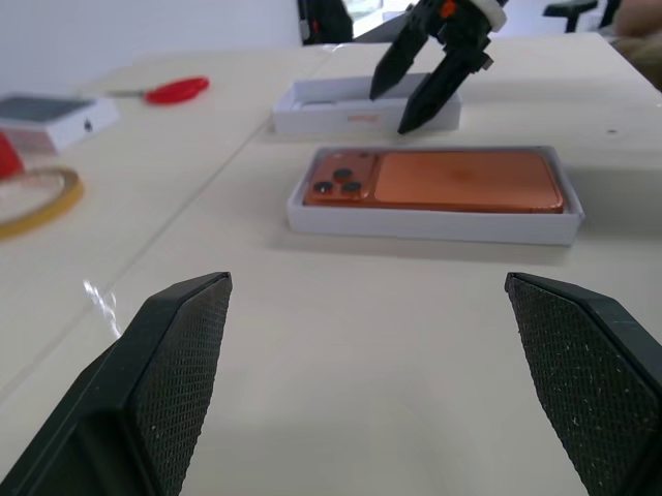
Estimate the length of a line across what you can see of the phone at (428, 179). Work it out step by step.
True size ≈ 15.9 cm
Endpoints: (312, 178), (557, 182)
Size in the image = √((557 - 312)² + (182 - 178)²) = 245 px
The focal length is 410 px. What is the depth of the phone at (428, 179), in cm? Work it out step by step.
Depth = focal length × true size / size in the image = 410 × 15.9 / 245 = 26.6 cm
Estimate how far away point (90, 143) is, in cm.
45.3
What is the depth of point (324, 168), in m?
0.30
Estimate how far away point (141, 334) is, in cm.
6.7
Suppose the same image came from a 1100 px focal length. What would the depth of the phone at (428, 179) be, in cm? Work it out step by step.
Depth = focal length × true size / size in the image = 1100 × 15.9 / 245 = 71.4 cm
